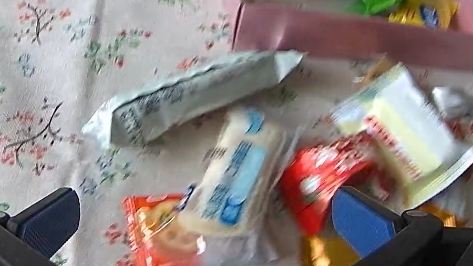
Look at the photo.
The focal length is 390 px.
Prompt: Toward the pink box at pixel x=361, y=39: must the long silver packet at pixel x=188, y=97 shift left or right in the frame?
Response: Right.

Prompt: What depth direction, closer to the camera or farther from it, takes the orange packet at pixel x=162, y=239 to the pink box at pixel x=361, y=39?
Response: Farther.

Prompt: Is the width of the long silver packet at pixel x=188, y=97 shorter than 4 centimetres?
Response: Yes.

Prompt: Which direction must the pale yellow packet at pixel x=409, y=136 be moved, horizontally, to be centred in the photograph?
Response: Left.

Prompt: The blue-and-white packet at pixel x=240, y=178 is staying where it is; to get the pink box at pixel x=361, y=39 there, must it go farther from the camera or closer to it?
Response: Closer.

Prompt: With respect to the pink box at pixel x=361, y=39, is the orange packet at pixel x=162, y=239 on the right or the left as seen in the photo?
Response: Left.

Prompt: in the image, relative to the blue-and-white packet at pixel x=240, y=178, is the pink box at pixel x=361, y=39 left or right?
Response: Right.

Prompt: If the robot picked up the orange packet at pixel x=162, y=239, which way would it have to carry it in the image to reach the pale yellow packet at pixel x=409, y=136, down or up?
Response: Up.

